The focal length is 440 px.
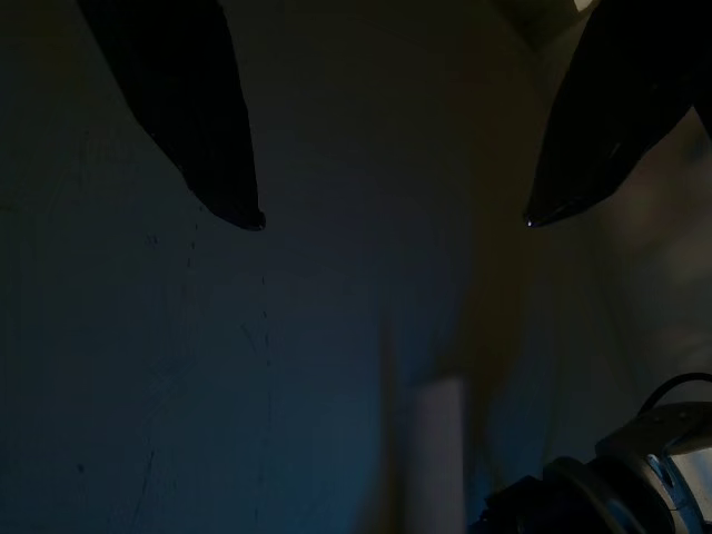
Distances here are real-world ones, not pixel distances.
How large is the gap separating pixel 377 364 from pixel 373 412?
0.101 feet

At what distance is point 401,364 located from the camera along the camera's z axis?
304 millimetres

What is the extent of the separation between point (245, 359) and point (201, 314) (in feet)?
0.106

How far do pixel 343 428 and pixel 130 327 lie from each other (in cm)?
13.1

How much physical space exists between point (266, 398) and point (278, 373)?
0.050 feet

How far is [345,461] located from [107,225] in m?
0.178

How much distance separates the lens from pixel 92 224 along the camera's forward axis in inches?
7.67

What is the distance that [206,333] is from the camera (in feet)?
0.712

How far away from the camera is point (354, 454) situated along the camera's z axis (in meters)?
0.260

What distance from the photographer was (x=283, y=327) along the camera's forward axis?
248mm

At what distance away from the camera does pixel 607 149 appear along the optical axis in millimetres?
79

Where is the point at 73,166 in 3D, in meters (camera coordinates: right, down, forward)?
(-0.127, -0.049, 0.197)

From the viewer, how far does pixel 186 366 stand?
206 millimetres

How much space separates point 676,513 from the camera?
0.197 metres

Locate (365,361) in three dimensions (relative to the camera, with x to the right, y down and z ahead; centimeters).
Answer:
(0.6, 5.5, 28.4)

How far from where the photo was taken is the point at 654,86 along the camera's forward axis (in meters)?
0.068

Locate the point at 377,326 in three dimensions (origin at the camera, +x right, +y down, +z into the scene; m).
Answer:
(0.015, 0.035, 0.299)

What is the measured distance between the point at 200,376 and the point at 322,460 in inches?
3.32
